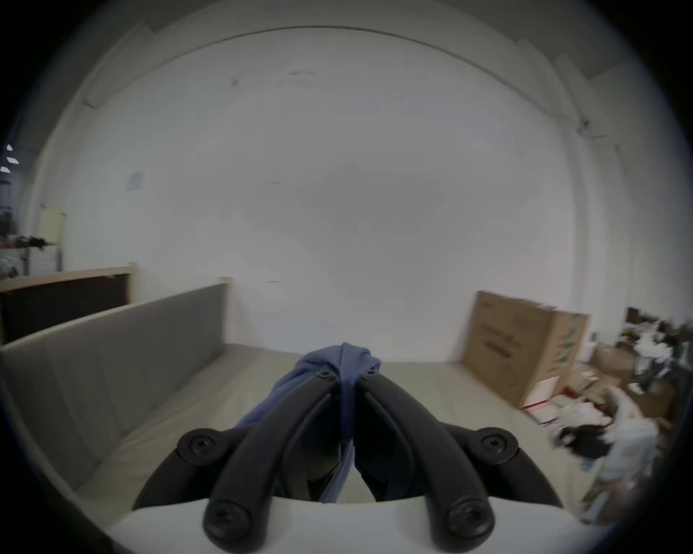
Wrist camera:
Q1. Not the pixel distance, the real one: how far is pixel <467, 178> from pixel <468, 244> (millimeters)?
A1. About 443 mm

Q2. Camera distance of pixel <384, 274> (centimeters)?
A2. About 110.2 cm

